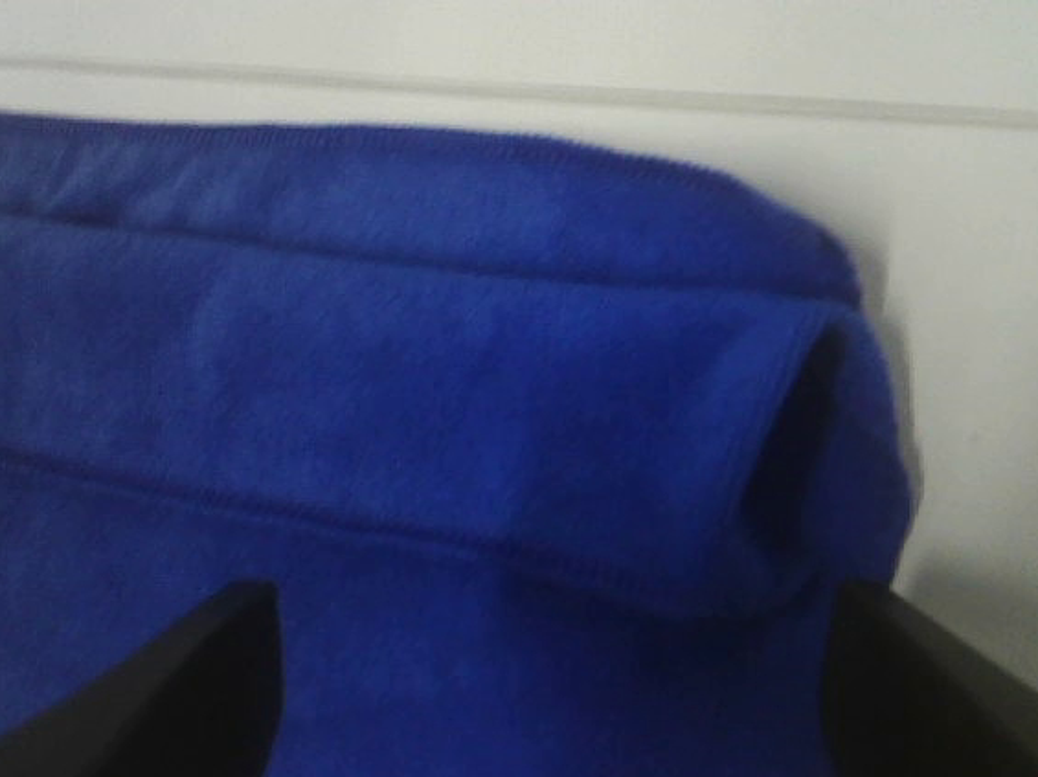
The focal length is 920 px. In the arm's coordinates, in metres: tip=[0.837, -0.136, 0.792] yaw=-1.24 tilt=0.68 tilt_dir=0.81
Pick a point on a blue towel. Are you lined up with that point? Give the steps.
Blue towel: pixel (577, 671)
Spot straight below the gripper: (630, 642)
Offset right in the picture ≈ -0.010 m
Offset up in the picture ≈ -0.005 m
Picture right, in the arm's axes = (cos(yaw), sin(yaw)) = (cos(-1.24), sin(-1.24)) = (0.325, -0.946)
Picture up, in the arm's axes = (-sin(yaw), cos(yaw)) = (0.946, 0.325)
Move = offset right · picture right + offset up · picture up = -0.010 · (0.325, -0.946) + (-0.005) · (0.946, 0.325) = (-0.008, 0.008) m
Goal = tip + move = (0.837, -0.136) + (-0.008, 0.008) = (0.829, -0.128) m
Distance to move = √((-0.008)² + 0.008²) = 0.011 m
Lined up (within 0.02 m)? 0.011 < 0.02, so yes
